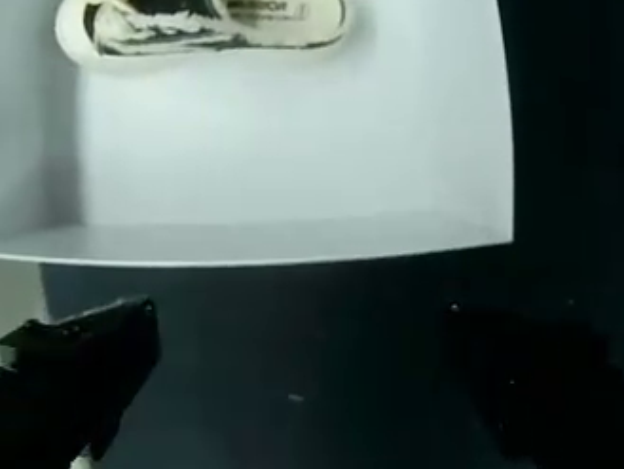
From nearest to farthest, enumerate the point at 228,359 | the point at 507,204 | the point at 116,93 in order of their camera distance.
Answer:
1. the point at 507,204
2. the point at 116,93
3. the point at 228,359

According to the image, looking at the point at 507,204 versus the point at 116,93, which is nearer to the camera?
the point at 507,204

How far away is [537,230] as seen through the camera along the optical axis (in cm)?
36.0

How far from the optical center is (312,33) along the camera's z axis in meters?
0.287

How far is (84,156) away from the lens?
0.327 m

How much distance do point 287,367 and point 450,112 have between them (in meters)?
0.269

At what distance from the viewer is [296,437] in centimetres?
39.1

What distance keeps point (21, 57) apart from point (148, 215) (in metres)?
0.189

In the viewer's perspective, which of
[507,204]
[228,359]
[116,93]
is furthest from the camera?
[228,359]

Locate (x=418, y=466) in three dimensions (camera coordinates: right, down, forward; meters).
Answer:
(0.124, 0.278, 0.407)

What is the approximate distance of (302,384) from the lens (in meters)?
0.378

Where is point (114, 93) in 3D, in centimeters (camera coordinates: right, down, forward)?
(-18.1, -12.2, 31.8)

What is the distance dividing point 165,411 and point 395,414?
0.239 meters

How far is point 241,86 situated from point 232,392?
29.1 cm

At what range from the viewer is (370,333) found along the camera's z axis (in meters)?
0.370

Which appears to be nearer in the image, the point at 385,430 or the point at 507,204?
the point at 507,204

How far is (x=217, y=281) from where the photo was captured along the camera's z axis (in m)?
0.356

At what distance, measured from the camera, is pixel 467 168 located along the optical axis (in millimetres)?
263

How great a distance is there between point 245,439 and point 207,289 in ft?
0.580

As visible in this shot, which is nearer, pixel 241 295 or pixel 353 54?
pixel 353 54

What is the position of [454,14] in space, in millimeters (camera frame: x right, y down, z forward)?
(106, -155, 245)

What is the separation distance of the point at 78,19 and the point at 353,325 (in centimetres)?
36.3

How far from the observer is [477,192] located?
25.2cm
